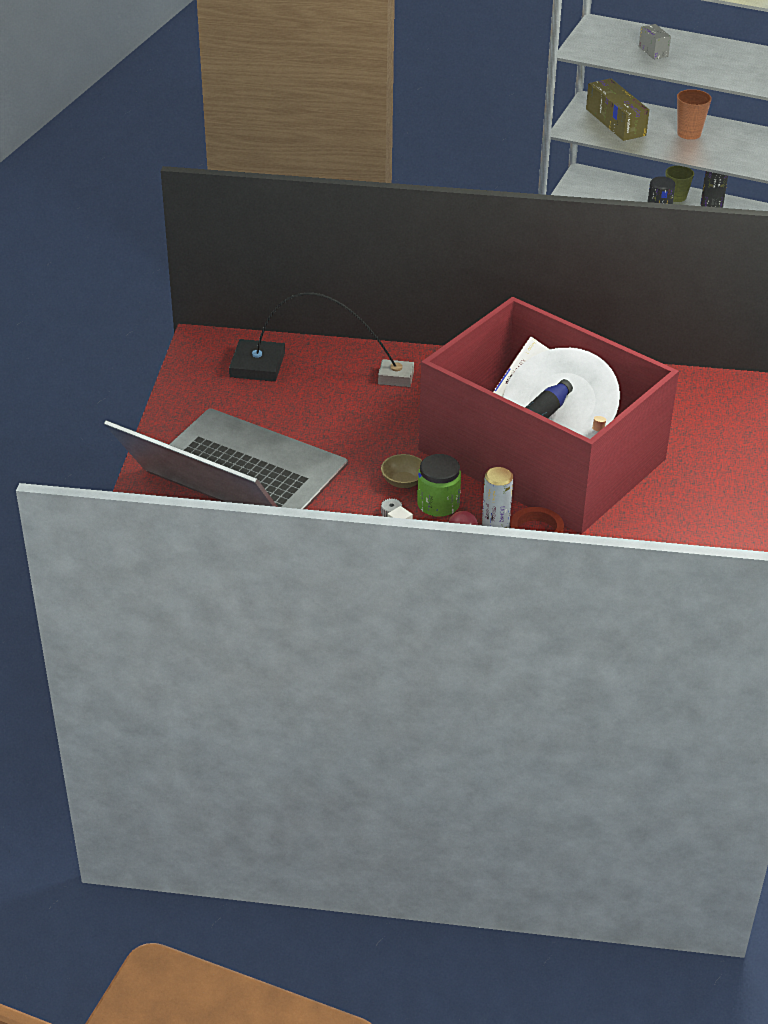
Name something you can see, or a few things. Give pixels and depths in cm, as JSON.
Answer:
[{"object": "bowl", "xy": [401, 470], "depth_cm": 341.1}, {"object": "can", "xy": [497, 497], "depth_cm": 320.3}]

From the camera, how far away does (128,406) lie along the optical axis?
183.12 inches

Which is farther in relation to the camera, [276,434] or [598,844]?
[276,434]

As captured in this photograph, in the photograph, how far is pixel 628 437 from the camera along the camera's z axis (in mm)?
3256

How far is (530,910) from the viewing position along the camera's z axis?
3316 mm

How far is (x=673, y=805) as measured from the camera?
10.058ft

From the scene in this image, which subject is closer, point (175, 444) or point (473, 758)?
point (473, 758)

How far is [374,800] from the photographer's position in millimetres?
3163

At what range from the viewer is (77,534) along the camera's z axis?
2821 mm

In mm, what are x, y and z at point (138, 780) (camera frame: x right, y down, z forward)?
(-462, 505, 3213)

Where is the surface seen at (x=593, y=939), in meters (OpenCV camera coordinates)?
(0.411, 0.838, 3.350)

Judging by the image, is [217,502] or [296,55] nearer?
[217,502]

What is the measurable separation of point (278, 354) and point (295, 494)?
1.479 ft

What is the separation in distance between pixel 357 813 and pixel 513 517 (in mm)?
633

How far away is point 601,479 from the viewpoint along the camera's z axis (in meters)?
3.241

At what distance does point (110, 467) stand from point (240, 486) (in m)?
1.361

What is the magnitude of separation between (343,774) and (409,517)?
50.5 centimetres

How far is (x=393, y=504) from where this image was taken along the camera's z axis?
3311mm
